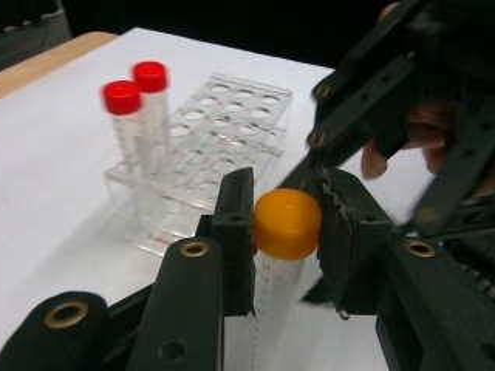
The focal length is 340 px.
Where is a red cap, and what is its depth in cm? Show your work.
Position in the image: (149, 71)
Opposite edges: (133, 76), (166, 76)
Size in pixels = 166 - 133 = 33 px
Real size ~ 1.8 cm
Depth = focal length * real size / size in pixels = 340 * 1.8 / 33 = 18.5 cm
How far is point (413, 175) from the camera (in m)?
0.334
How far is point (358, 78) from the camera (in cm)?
14.8
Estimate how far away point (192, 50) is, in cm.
51.9
